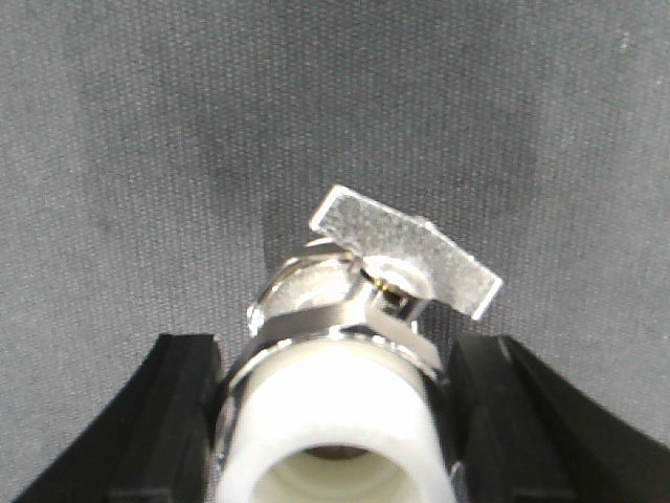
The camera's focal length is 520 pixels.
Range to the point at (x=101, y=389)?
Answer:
That's 18 centimeters.
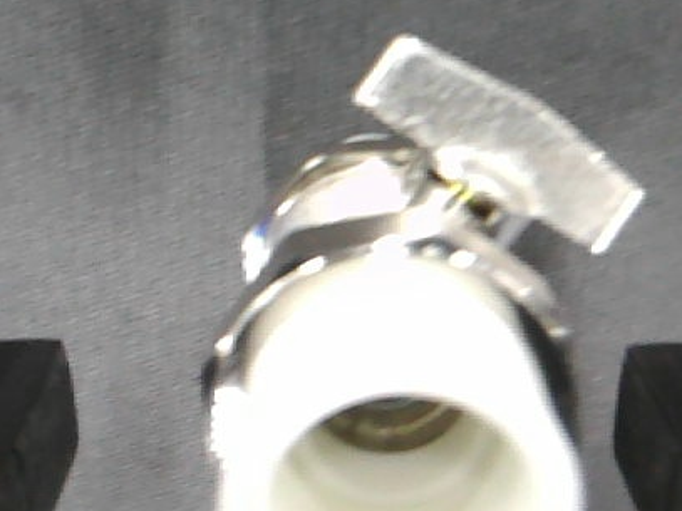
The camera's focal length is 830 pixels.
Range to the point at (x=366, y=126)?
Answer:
That's 17 centimeters.
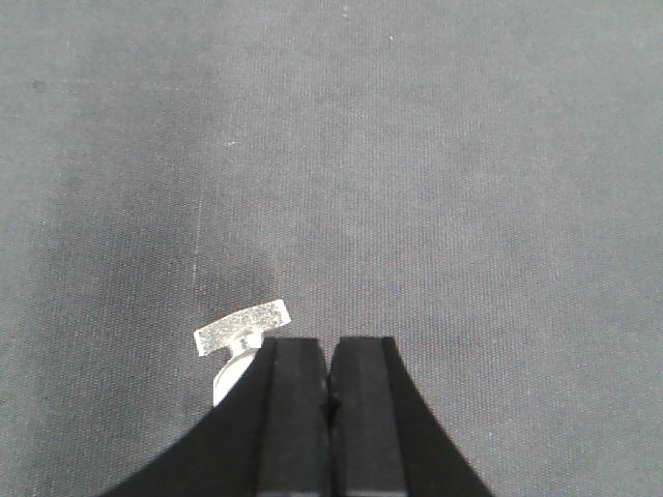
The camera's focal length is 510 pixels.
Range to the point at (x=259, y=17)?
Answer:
That's 36 centimeters.
